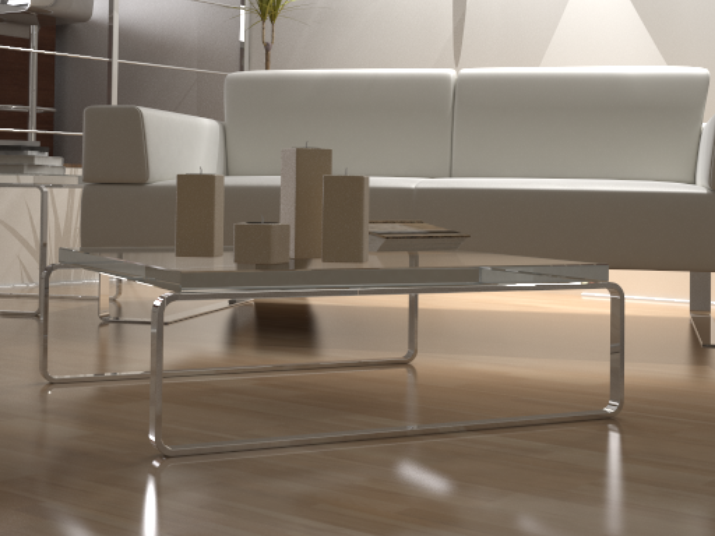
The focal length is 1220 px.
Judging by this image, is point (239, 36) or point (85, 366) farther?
point (239, 36)

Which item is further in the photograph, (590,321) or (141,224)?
(590,321)

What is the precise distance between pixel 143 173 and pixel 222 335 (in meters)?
0.47

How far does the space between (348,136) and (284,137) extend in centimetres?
20

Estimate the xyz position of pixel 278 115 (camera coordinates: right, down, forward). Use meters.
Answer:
(-0.24, -0.47, 3.70)

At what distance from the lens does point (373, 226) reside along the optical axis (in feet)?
7.50

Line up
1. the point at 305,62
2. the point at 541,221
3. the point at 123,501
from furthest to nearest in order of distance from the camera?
the point at 305,62 → the point at 541,221 → the point at 123,501

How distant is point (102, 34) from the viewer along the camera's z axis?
5.97 metres

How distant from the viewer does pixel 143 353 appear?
8.86ft

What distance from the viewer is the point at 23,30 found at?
5657mm

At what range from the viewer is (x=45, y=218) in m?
3.45

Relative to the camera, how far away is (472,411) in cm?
206

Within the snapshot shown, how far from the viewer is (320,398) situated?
216 centimetres

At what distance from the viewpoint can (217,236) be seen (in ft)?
6.64

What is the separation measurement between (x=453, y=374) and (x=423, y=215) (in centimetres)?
62

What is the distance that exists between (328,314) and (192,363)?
3.53 feet

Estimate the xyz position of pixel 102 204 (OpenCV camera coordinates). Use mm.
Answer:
(-663, -167, 3169)

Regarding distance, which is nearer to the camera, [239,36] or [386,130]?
[386,130]

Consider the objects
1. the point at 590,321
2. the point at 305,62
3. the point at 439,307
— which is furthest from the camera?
the point at 305,62

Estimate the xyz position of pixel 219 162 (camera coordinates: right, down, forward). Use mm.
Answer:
(-415, -319, 3672)

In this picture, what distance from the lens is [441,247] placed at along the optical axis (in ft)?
7.54

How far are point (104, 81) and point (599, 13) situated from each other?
2.69 m

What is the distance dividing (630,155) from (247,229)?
1.87 metres
